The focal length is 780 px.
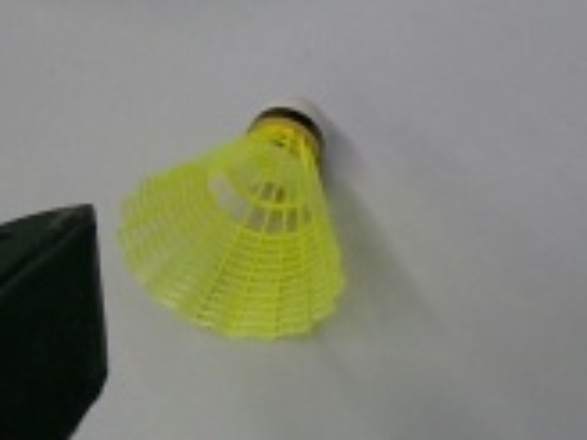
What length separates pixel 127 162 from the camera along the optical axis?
0.29 metres

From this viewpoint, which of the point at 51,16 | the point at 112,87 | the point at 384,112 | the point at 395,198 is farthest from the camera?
the point at 51,16

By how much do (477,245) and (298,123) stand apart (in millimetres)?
70

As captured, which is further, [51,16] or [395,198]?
[51,16]

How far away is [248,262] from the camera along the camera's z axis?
0.830 ft

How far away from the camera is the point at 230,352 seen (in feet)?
0.79

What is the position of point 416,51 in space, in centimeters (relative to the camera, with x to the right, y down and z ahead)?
(4.9, -6.7, 30.3)

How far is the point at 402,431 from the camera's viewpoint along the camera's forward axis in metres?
0.22

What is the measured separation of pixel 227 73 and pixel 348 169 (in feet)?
0.23

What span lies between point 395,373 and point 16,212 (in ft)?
0.48

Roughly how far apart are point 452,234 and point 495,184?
0.084 ft

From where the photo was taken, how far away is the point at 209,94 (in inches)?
12.07

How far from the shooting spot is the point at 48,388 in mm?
84

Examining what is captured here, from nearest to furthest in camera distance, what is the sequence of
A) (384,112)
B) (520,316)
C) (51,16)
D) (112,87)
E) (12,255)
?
(12,255) → (520,316) → (384,112) → (112,87) → (51,16)

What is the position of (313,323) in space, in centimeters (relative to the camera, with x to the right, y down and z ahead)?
(0.7, 3.1, 23.7)

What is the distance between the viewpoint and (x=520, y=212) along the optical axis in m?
0.25

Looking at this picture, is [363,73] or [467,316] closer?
[467,316]

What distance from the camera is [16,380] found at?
0.257 ft

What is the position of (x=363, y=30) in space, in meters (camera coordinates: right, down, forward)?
(0.029, -0.078, 0.315)

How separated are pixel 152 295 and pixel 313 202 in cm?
6.2

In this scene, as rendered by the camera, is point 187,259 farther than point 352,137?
No

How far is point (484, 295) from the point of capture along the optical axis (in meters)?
0.24

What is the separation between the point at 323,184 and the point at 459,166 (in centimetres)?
4.8
